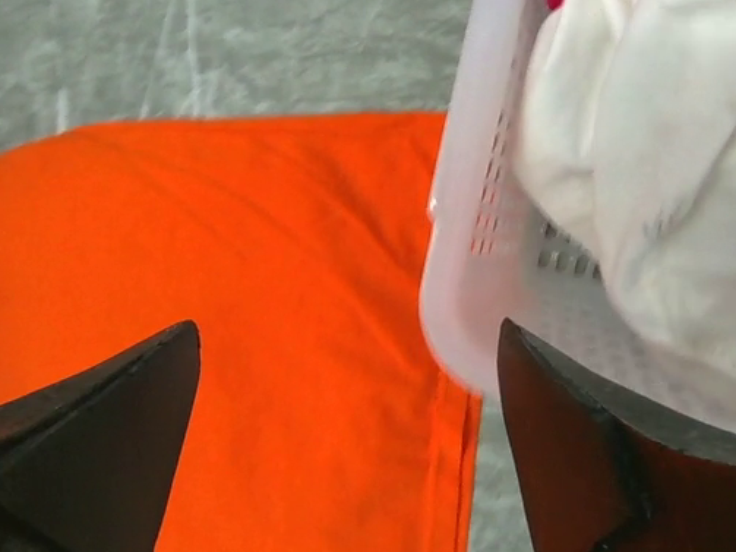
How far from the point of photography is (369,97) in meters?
0.326

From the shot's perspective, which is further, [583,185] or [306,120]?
[306,120]

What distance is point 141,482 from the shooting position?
112 millimetres

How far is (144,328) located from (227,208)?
0.095m

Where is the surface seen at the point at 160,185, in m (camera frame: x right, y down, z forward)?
(-0.128, -0.056, 0.353)

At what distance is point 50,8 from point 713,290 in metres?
0.413

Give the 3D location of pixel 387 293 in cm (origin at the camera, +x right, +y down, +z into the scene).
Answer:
(1.1, 1.0, 32.6)

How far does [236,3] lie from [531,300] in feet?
0.801

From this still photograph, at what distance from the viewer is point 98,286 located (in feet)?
1.207

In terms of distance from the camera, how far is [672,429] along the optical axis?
0.261 feet

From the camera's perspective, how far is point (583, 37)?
209 millimetres

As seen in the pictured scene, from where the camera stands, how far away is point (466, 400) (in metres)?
0.323

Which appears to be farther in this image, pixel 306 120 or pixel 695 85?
pixel 306 120

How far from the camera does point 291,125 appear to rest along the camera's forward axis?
33.4 centimetres

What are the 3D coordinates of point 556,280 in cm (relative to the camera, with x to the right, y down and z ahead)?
(10.0, 0.2, 30.5)

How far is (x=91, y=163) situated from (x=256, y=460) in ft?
0.701

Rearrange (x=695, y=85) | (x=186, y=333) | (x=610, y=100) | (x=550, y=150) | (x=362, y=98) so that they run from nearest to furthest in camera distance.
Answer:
1. (x=186, y=333)
2. (x=695, y=85)
3. (x=610, y=100)
4. (x=550, y=150)
5. (x=362, y=98)

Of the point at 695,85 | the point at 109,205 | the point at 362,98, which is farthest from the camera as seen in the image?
the point at 109,205

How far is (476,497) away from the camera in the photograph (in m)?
0.328

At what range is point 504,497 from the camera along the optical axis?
324mm

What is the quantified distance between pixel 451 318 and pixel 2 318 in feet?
1.066

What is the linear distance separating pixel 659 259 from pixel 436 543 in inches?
8.25
